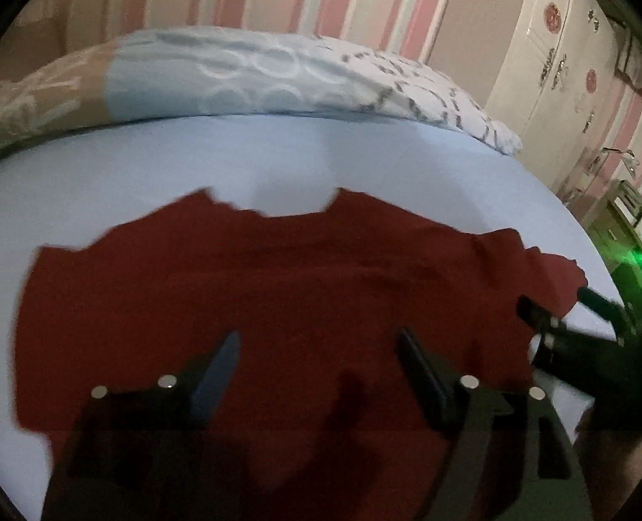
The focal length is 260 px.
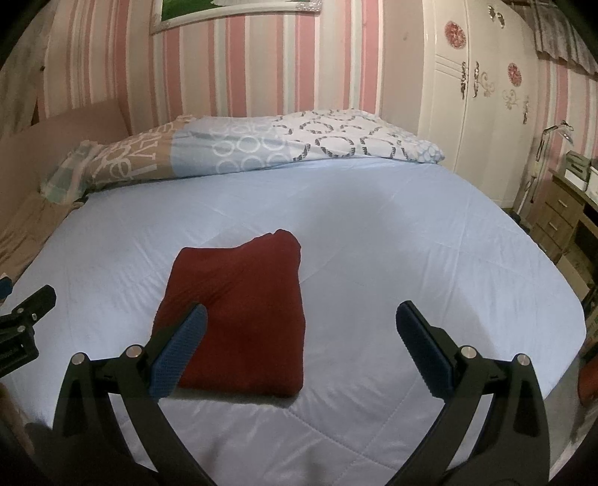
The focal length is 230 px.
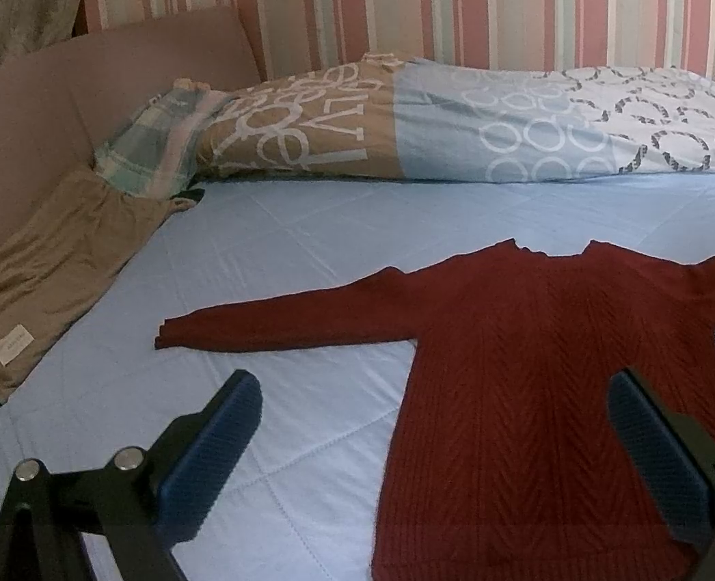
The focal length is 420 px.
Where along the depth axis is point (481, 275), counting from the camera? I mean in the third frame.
23.7 inches
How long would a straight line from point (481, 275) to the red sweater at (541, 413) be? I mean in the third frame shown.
10.1 inches
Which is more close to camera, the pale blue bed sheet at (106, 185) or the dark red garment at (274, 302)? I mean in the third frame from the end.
the dark red garment
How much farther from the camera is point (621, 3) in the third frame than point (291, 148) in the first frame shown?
32.9 inches
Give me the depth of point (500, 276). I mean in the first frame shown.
9.6 inches
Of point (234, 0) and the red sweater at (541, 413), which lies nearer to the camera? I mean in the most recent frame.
the red sweater at (541, 413)
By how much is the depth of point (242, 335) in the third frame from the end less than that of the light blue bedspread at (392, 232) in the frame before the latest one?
14.6 inches
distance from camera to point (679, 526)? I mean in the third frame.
2.3 inches
